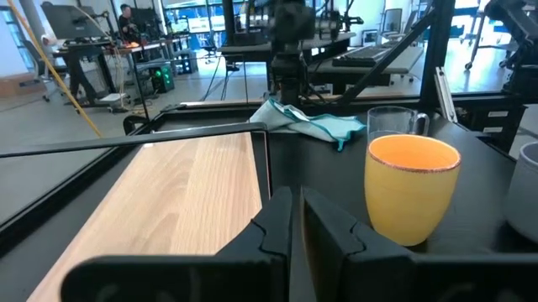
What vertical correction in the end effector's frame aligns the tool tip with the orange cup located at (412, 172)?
The gripper should go 43 millimetres down.
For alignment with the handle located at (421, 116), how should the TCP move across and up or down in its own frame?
The gripper should go 226 millimetres to the right and 34 millimetres down.
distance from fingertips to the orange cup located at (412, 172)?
176 millimetres away.
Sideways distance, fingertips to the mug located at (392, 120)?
Probably 181 millimetres to the right.
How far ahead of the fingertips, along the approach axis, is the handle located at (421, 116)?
Roughly 326 millimetres.
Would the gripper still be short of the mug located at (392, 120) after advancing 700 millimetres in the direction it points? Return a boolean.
False
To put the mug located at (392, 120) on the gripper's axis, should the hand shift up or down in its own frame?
For pointing at the mug located at (392, 120), the required vertical shift in gripper coordinates is down.
